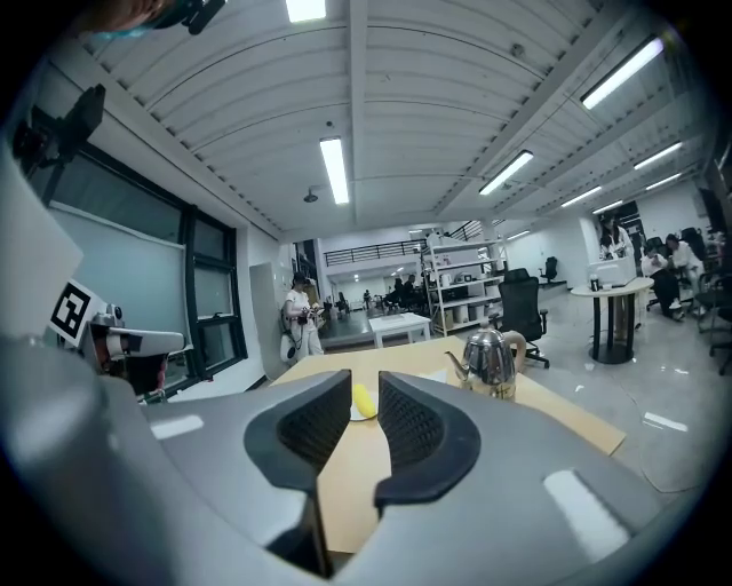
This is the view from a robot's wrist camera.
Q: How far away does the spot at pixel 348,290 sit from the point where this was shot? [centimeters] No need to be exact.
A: approximately 500 cm
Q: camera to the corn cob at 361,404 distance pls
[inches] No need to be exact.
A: approximately 17 in
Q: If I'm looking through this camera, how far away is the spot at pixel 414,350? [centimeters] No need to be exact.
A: approximately 90 cm
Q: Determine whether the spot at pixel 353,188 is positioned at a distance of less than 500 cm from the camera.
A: yep
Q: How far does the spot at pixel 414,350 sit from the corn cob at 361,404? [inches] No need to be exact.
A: approximately 21 in
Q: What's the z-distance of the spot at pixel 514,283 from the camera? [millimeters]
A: approximately 1704 mm
